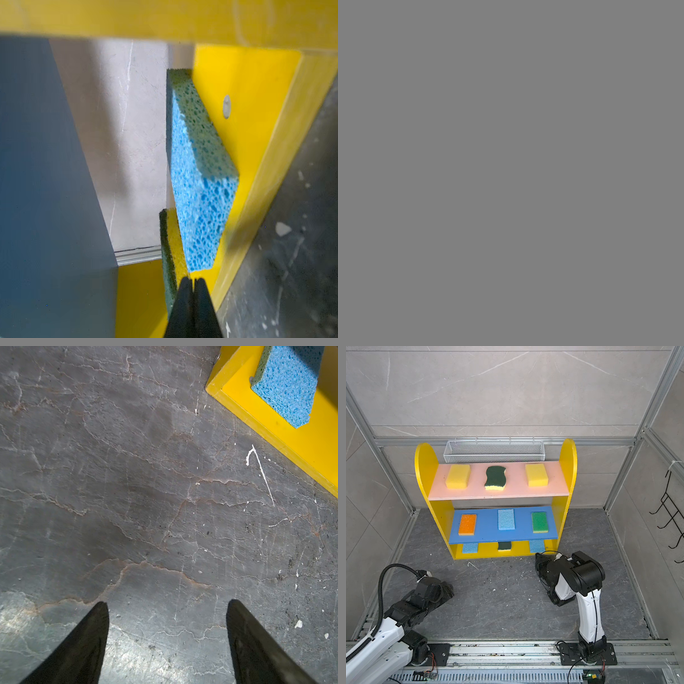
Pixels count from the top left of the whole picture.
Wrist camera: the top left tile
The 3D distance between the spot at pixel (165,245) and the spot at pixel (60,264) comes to 104 mm.
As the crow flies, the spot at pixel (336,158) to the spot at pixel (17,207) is 172 mm.
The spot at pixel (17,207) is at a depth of 146 mm.
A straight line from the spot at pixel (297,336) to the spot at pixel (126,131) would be 457 mm long.
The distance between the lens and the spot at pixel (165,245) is 248 mm.
